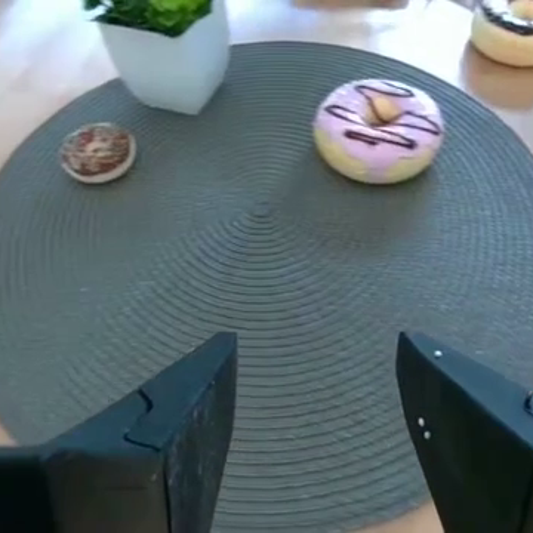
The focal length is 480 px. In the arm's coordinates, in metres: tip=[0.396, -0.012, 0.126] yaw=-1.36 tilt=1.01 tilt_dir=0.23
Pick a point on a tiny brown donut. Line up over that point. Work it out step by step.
Tiny brown donut: pixel (98, 151)
Going straight down, the gripper lands at: (308, 496)
Error right in the image ≈ -0.133 m
Error up in the image ≈ 0.206 m
Image right, in the arm's axes = (cos(yaw), sin(yaw)) = (cos(-1.36), sin(-1.36)) = (0.209, -0.978)
Image up, in the arm's axes = (-sin(yaw), cos(yaw)) = (0.978, 0.209)
Move = error right × image right + error up × image up = -0.133 × (0.209, -0.978) + 0.206 × (0.978, 0.209) = (0.174, 0.173) m
Goal = tip + move = (0.396, -0.012) + (0.174, 0.173) = (0.570, 0.161) m
Distance to move = √(0.174² + 0.173²) = 0.245 m
Lined up already (within 0.02 m)? 0.245 ≥ 0.02, so no
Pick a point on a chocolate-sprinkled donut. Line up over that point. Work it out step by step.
Chocolate-sprinkled donut: pixel (523, 30)
Going straight down, the gripper lands at: (308, 496)
Error right in the image ≈ 0.182 m
Error up in the image ≈ 0.334 m
Image right, in the arm's axes = (cos(yaw), sin(yaw)) = (cos(-1.36), sin(-1.36)) = (0.209, -0.978)
Image up, in the arm's axes = (-sin(yaw), cos(yaw)) = (0.978, 0.209)
Move = error right × image right + error up × image up = 0.182 × (0.209, -0.978) + 0.334 × (0.978, 0.209) = (0.365, -0.108) m
Goal = tip + move = (0.396, -0.012) + (0.365, -0.108) = (0.761, -0.120) m
Distance to move = √(0.365² + (-0.108)²) = 0.381 m
Lined up already (within 0.02 m)? 0.381 ≥ 0.02, so no
